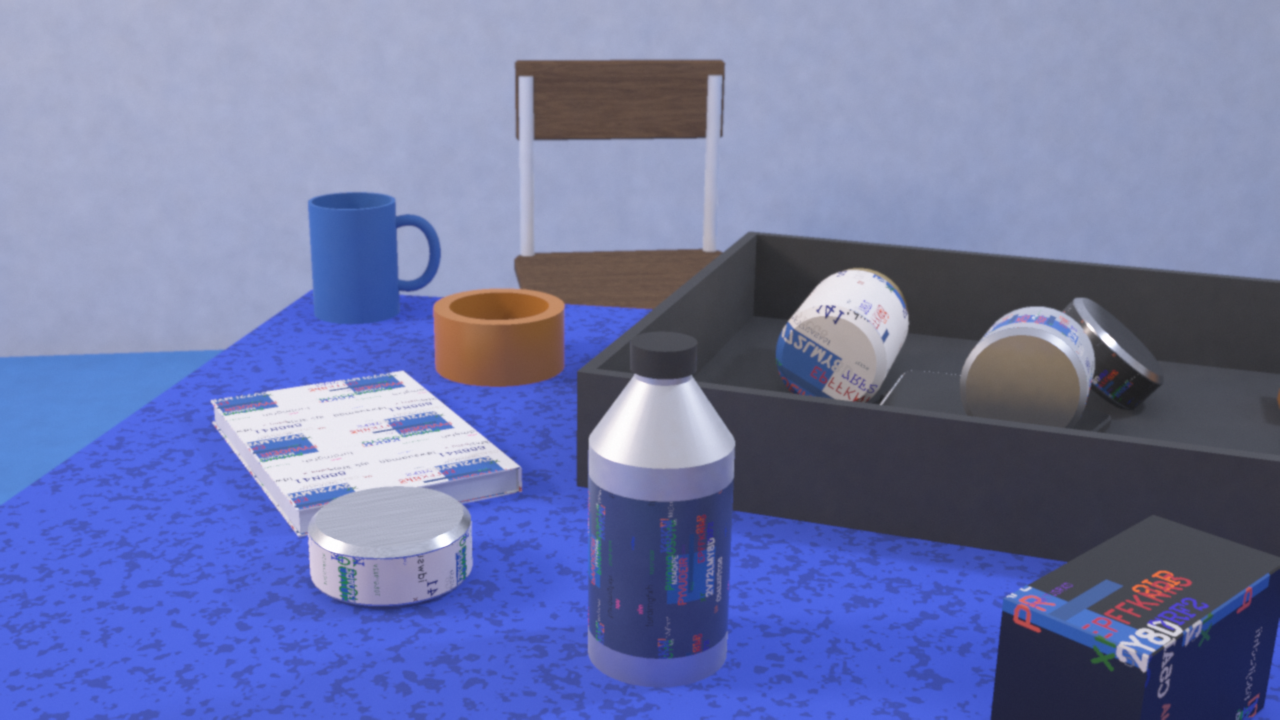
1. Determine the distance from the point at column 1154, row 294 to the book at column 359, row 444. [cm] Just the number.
62.6
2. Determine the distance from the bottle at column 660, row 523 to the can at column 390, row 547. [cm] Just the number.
15.9
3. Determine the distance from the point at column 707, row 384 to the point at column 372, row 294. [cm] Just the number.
44.9
